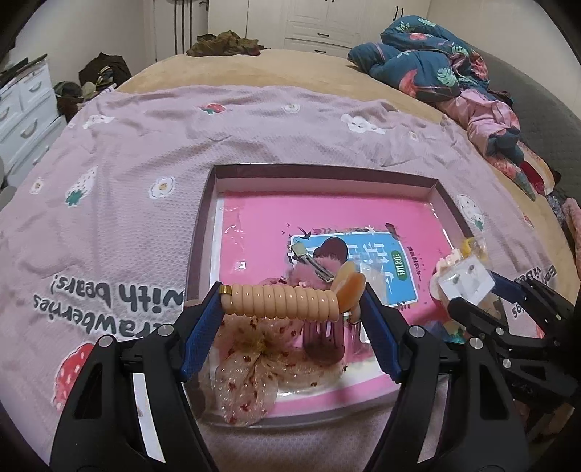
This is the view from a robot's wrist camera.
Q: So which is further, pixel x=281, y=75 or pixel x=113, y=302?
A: Pixel x=281, y=75.
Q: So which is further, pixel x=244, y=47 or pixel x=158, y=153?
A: Pixel x=244, y=47.
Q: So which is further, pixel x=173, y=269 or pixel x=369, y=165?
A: Pixel x=369, y=165.
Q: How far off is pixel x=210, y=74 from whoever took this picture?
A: 57.4 cm.
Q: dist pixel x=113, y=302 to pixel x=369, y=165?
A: 34.9 cm.
